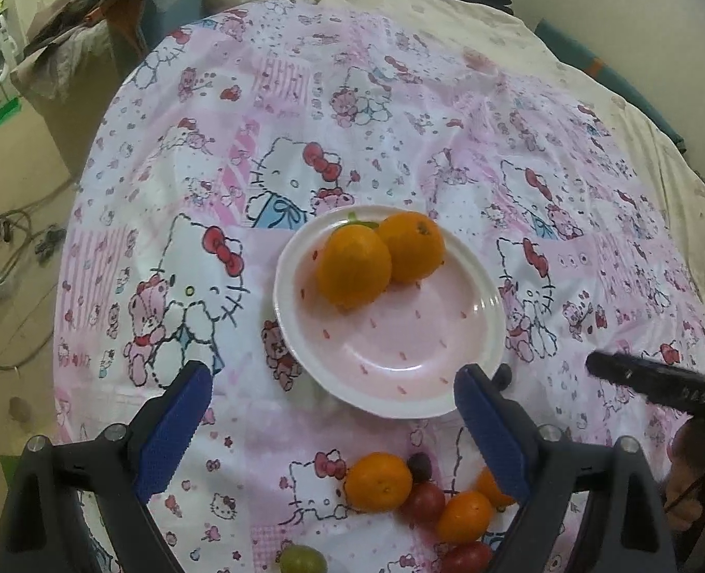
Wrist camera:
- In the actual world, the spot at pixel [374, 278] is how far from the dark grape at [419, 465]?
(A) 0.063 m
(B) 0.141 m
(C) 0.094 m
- (B)
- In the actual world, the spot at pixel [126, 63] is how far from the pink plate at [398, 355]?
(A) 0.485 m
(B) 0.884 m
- (A)
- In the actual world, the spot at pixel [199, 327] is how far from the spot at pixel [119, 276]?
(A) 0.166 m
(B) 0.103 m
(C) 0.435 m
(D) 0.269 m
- (B)
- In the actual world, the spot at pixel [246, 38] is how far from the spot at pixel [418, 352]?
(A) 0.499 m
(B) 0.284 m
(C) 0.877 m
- (A)
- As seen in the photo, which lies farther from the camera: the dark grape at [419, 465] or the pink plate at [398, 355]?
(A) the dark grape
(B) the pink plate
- (B)
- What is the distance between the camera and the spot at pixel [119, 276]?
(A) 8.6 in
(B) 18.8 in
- (A)
